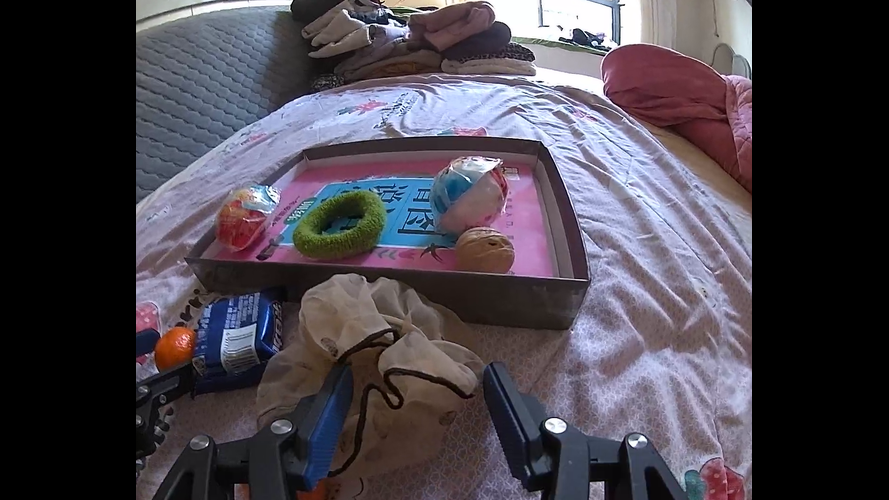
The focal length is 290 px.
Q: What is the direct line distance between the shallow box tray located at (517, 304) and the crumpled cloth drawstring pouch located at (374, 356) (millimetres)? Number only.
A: 78
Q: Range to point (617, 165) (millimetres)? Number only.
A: 324
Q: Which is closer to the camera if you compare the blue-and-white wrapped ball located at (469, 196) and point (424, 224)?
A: blue-and-white wrapped ball located at (469, 196)
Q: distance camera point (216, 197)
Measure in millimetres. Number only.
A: 331
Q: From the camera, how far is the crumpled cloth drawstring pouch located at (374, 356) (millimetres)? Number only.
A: 101
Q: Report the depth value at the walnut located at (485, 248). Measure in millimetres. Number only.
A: 159
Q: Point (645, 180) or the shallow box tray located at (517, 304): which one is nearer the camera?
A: shallow box tray located at (517, 304)
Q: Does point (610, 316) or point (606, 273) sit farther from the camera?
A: point (606, 273)
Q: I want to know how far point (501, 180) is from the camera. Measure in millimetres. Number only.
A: 196
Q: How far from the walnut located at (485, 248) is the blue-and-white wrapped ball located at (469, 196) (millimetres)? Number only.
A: 39
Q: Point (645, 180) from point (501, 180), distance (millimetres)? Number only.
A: 244
